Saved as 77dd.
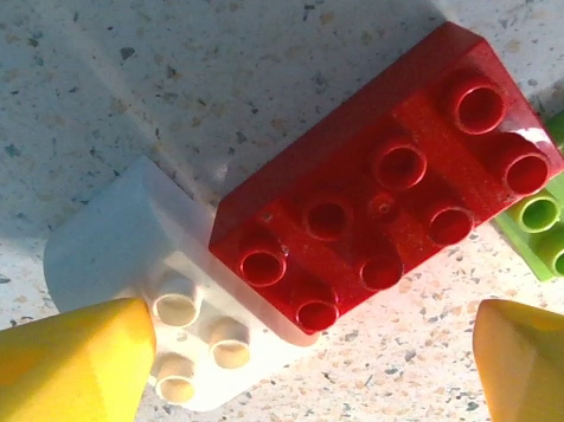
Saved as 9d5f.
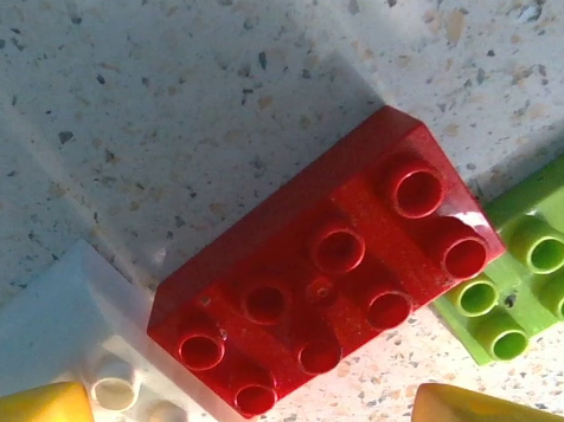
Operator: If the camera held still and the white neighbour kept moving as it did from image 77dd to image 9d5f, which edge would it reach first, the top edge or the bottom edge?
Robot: The bottom edge
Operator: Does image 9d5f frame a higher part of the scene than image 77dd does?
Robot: Yes
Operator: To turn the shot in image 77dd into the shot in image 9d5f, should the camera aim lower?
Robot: No
